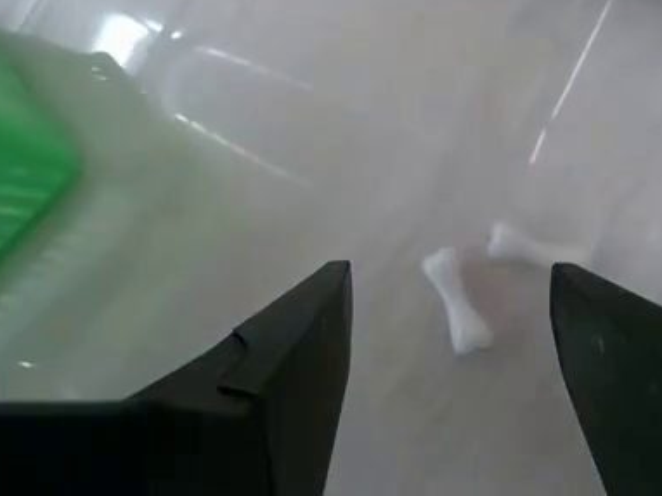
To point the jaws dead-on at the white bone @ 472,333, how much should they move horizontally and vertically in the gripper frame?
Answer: 0.7 centimeters to the right and 2.3 centimeters down
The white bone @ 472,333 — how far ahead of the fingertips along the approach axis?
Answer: 1.7 centimeters
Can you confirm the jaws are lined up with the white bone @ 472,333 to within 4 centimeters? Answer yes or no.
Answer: Yes
